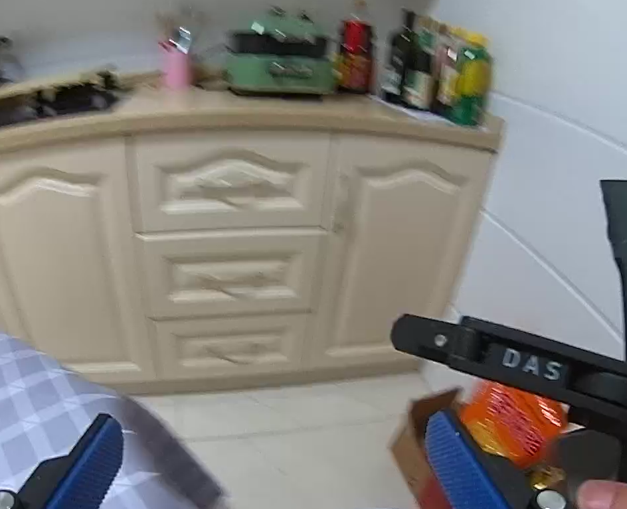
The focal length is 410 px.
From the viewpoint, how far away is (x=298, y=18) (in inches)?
44.98

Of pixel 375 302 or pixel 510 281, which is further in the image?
pixel 375 302

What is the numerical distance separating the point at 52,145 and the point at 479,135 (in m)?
0.92

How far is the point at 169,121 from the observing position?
2.314 ft

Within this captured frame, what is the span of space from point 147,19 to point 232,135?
66.3 centimetres

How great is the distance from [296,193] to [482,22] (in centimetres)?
67.8

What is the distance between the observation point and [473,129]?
34.81 inches

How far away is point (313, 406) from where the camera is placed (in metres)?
1.12

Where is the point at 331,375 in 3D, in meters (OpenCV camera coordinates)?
(0.056, 0.357, 1.179)

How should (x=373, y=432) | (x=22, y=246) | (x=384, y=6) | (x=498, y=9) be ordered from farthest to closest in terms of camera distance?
(x=384, y=6)
(x=373, y=432)
(x=498, y=9)
(x=22, y=246)

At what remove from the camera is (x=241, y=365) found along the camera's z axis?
3.485 feet

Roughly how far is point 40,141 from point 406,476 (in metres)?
1.14

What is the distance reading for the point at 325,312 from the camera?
1.04 metres

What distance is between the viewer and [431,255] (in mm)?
1024

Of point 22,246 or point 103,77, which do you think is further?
point 103,77

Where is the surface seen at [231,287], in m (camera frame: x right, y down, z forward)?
(-0.188, 0.074, 0.925)

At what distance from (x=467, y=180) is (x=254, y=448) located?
33.95 inches

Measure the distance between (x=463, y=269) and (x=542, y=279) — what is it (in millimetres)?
295

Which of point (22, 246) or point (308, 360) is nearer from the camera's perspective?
point (22, 246)

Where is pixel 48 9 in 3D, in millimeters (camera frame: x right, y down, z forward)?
(-781, -805, 905)

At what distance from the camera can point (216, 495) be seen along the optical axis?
1.268 ft

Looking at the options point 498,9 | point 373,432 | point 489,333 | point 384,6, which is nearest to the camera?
point 489,333

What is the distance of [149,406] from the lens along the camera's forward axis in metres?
1.02
